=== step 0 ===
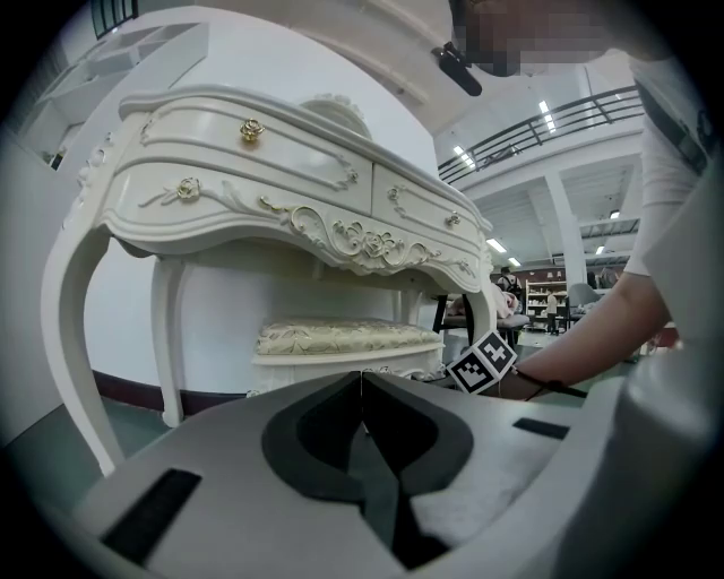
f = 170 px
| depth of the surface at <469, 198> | 104 inches |
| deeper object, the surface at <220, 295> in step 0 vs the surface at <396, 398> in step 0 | The surface at <220, 295> in step 0 |
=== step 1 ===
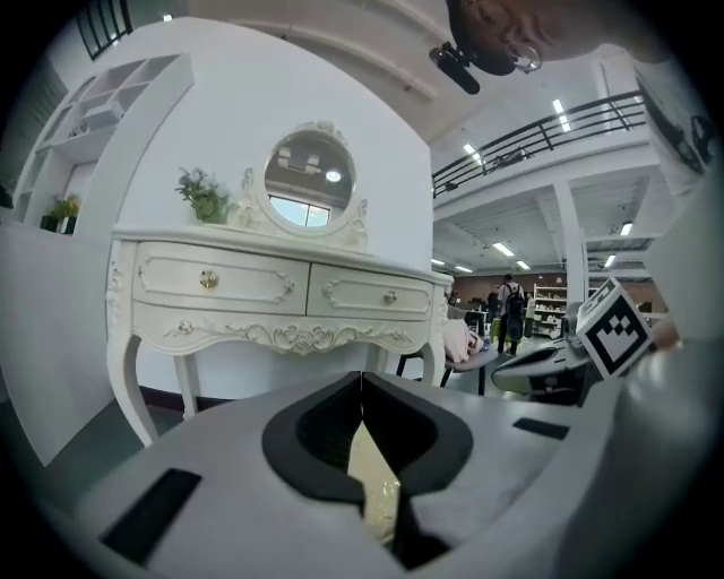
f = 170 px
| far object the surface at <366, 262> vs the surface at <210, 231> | The surface at <366, 262> |
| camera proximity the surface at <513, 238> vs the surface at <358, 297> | The surface at <358, 297> |
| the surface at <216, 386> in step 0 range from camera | 18 inches |
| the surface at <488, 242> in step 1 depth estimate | 171 inches |
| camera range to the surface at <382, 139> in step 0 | 32 inches |
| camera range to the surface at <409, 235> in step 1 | 42 inches |
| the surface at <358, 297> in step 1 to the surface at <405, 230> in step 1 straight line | 32 inches |
